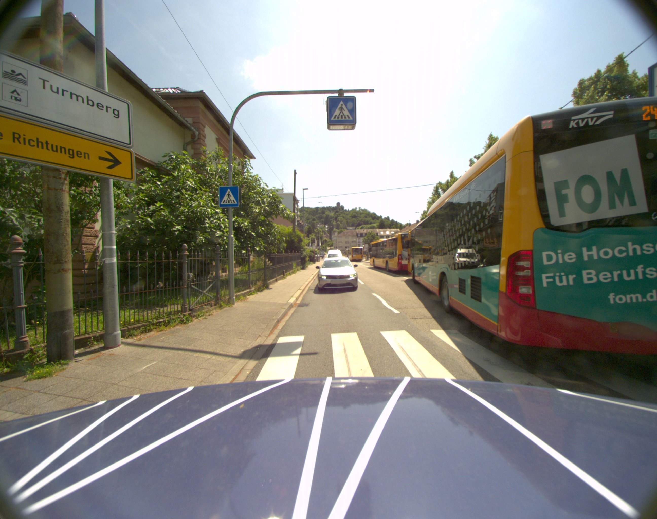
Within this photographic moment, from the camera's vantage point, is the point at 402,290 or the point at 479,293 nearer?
the point at 479,293

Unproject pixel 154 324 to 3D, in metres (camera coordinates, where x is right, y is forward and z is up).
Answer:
(-3.54, 4.67, -1.27)

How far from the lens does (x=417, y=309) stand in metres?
6.70

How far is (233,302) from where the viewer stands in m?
6.97

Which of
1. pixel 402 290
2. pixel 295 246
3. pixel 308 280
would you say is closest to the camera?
pixel 402 290

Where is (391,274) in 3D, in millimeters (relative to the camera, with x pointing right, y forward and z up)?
(4671, 17292, -928)

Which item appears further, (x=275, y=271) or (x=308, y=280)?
(x=308, y=280)

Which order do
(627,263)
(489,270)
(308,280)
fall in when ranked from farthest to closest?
(308,280)
(489,270)
(627,263)

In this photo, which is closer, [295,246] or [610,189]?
[610,189]

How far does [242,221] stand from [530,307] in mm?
9140

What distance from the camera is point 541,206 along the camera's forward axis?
2530 mm

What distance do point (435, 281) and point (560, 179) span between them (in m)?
4.50

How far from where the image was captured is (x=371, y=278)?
1507 cm

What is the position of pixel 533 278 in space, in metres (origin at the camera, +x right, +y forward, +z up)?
(2.28, 2.59, -0.19)

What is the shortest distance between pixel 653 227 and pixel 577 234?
588 millimetres

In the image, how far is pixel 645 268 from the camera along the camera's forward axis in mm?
2302

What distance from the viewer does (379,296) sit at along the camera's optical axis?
29.1 ft

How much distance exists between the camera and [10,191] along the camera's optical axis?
3.98 meters

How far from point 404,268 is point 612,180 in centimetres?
1405

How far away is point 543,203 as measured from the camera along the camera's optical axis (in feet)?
8.22

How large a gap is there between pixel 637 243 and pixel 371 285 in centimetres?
980

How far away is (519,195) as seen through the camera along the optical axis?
102 inches

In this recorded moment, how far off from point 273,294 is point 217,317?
11.7 feet
